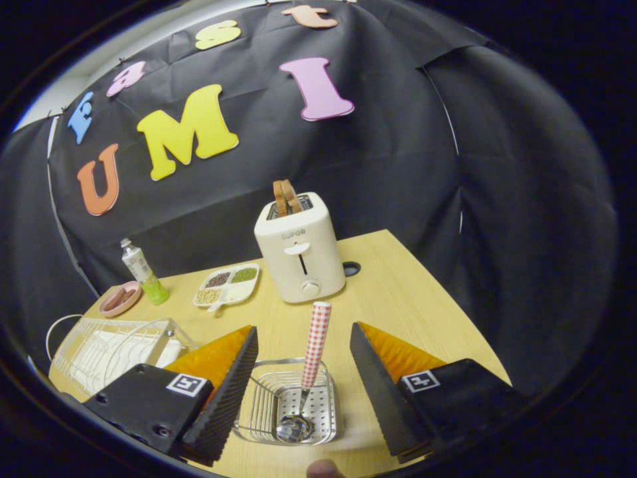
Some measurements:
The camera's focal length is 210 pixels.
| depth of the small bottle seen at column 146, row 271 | 40.4 cm. |
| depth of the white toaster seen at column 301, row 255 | 31.2 cm. |
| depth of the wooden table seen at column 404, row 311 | 28.7 cm. |
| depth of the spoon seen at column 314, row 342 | 12.0 cm. |
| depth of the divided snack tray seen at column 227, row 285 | 44.5 cm. |
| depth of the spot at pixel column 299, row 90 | 48.5 cm. |
